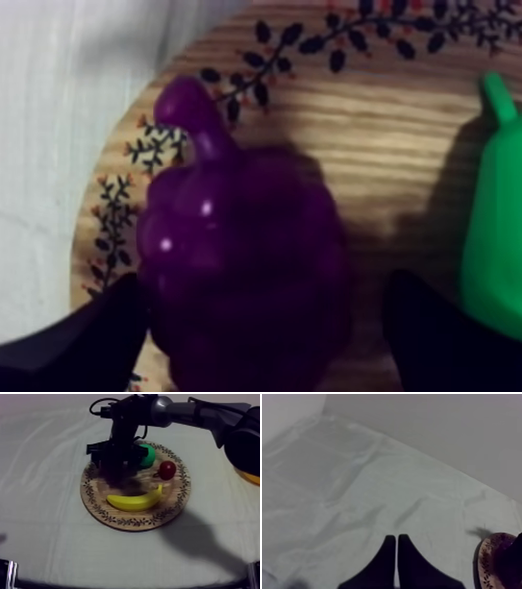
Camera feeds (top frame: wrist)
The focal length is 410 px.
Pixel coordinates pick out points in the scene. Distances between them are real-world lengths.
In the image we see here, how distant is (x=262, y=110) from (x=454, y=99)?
6.4cm

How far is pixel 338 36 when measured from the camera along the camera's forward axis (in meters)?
0.124

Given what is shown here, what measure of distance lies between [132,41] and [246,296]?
11.0cm

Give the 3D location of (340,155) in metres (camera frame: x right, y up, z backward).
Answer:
(0.026, 0.013, -0.133)

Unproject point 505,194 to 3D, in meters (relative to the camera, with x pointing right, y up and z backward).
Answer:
(0.060, 0.000, -0.086)

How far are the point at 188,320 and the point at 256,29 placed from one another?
95mm

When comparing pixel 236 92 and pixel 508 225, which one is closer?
pixel 508 225

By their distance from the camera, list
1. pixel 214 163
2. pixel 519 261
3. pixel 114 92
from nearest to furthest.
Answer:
1. pixel 519 261
2. pixel 214 163
3. pixel 114 92

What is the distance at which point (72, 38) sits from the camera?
156 millimetres

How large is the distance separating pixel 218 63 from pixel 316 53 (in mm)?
34

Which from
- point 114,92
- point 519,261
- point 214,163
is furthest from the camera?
point 114,92

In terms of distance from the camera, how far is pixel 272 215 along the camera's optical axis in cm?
10.6

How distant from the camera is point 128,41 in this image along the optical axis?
0.150m

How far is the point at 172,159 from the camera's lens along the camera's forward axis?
0.145 m

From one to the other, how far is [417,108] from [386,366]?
0.099 meters

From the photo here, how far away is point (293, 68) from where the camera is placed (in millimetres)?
130

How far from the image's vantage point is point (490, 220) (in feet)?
0.283

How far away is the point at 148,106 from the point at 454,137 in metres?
0.108

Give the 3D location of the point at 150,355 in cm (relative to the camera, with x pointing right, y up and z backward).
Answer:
(-4.9, -7.0, -16.5)

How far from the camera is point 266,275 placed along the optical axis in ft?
0.343

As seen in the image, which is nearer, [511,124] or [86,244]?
[511,124]

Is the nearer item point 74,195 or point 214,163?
point 214,163

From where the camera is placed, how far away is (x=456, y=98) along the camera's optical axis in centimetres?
11.9
